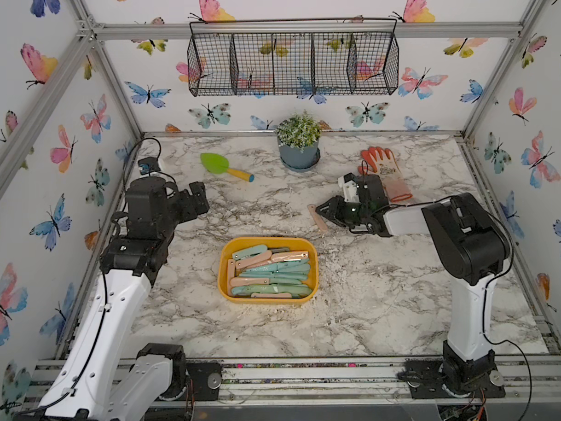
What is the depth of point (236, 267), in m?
0.904
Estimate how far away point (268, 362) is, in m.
0.785
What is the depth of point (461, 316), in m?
0.617
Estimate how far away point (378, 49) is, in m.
0.972
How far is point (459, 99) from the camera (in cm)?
117.2
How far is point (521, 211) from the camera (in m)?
1.020
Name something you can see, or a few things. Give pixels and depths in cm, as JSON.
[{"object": "potted green plant", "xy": [298, 135], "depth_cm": 101.0}, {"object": "aluminium front rail", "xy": [290, 379], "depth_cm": 76.7}, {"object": "green yellow toy trowel", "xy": [216, 163], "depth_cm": 116.1}]
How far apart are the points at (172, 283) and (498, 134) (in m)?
1.086
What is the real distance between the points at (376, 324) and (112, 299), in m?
0.613
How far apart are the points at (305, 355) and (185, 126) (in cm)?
85.0
